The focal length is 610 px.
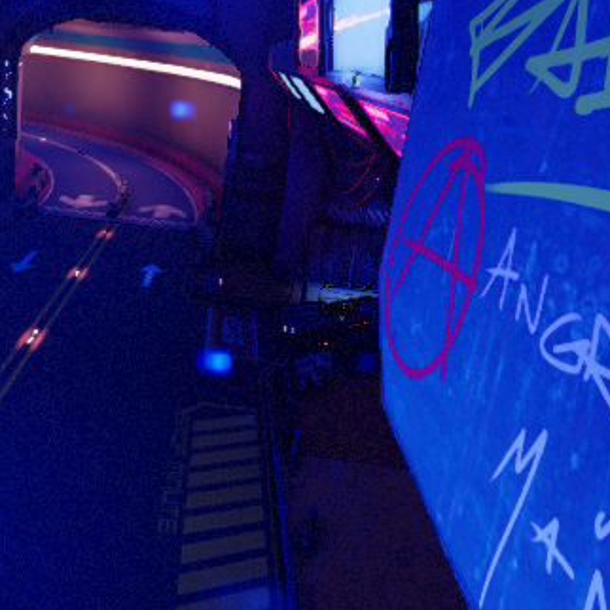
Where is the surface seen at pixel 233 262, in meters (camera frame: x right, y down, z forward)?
(-3.63, -2.19, 29.55)

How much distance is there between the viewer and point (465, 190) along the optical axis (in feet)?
11.7

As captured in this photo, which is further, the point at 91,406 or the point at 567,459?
the point at 91,406

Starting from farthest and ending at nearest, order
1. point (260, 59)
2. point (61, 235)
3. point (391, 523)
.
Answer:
point (61, 235)
point (260, 59)
point (391, 523)

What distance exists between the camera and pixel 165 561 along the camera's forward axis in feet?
41.8

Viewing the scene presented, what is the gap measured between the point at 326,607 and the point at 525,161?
11.4 m

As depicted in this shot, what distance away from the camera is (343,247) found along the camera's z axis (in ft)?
93.3

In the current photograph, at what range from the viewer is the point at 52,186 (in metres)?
38.0

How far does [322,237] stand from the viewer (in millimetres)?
28056

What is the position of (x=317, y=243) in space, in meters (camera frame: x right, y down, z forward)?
(0.37, -2.95, 28.14)

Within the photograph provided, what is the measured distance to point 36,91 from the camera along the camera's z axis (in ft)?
203

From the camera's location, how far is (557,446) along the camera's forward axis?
102 inches

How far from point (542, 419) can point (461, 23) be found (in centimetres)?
246

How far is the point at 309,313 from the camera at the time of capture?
2279cm

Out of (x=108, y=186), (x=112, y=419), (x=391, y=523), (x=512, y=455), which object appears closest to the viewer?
(x=512, y=455)

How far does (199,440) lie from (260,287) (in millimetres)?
11511

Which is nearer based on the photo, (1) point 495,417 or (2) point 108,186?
(1) point 495,417

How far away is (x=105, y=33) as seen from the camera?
52837mm

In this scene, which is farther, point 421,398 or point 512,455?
point 421,398

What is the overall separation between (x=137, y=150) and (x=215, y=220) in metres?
24.5

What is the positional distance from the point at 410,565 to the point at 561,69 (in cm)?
1297

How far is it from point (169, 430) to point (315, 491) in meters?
4.12

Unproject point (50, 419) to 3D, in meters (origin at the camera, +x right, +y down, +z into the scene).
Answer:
(-6.88, 3.03, 15.86)
